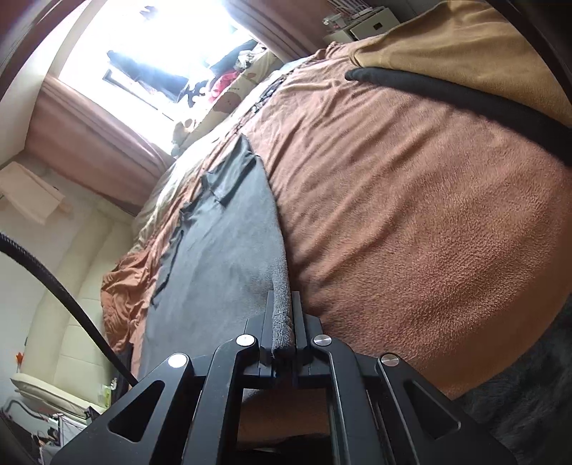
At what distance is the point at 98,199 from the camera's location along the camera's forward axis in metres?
1.581

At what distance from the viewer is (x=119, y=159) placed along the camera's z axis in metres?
1.405

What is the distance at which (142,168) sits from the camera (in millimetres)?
1527

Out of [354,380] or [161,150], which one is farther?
[161,150]

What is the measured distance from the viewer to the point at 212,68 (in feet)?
4.650

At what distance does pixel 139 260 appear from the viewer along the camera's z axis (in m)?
1.130

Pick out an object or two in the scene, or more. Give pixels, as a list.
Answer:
- dark grey garment [222,243]
- brown blanket [411,200]

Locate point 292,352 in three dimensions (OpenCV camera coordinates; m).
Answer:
(0.004, 0.044, 0.081)

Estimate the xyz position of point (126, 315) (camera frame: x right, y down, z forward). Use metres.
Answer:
(-0.799, 0.373, 0.886)

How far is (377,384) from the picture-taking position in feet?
0.215

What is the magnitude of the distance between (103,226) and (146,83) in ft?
4.480

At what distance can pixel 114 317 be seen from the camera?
2.885 feet

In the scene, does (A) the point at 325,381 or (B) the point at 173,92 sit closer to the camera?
(A) the point at 325,381

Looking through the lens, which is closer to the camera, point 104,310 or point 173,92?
point 104,310

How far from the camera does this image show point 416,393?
0.052 metres

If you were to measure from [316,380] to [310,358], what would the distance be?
0.011m

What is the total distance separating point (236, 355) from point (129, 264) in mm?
1408

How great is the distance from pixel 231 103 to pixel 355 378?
1866mm
